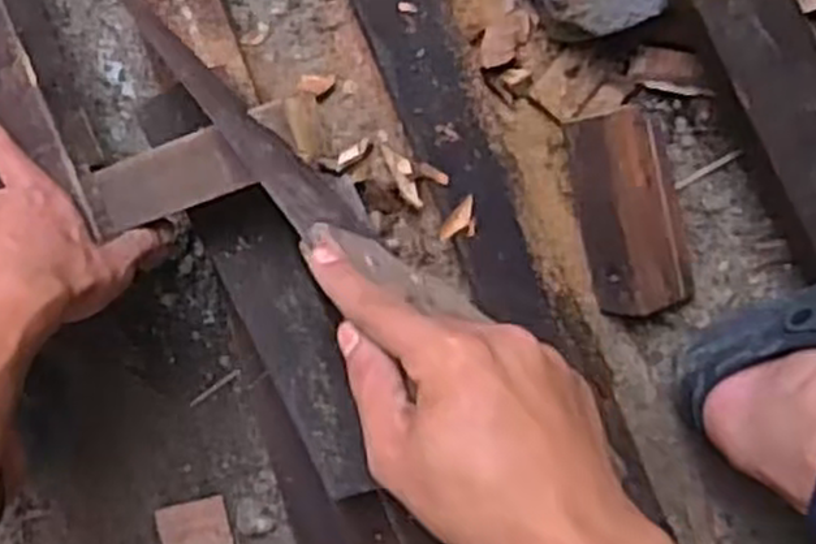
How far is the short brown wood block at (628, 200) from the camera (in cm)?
68.7
